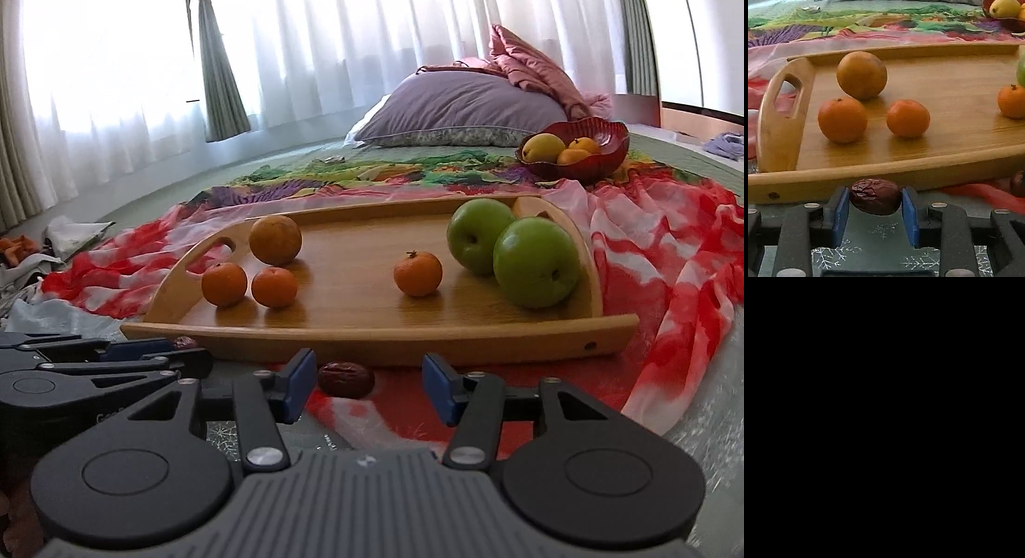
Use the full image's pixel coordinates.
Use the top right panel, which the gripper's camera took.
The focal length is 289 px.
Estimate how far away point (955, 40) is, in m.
0.49
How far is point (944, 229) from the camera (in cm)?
8.5
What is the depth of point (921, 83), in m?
0.33
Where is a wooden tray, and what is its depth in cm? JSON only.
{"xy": [839, 178], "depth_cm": 18.0}
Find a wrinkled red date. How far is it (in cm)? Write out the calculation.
Position in the image: (874, 196)
Edges: (875, 178), (875, 215)
Span in the image = 215 - 178 = 37 px
True span: about 1.9 cm
Depth = focal length * true span / span in the image = 289 * 1.9 / 37 = 14.8 cm
